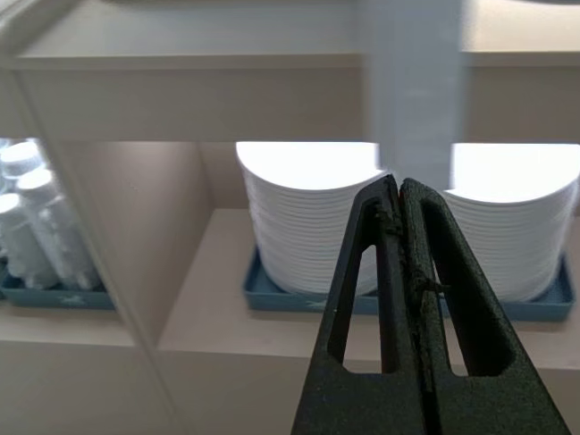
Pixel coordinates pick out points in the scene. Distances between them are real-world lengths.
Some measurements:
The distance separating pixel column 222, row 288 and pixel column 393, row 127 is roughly 74cm.
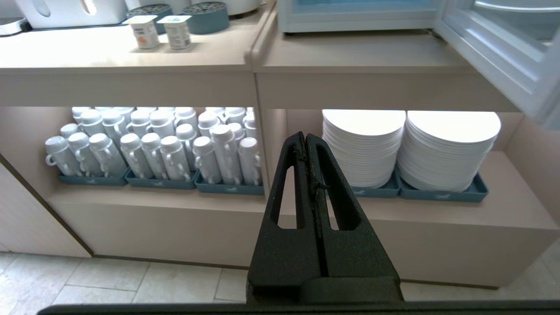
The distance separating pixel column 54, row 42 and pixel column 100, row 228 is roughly 67cm.
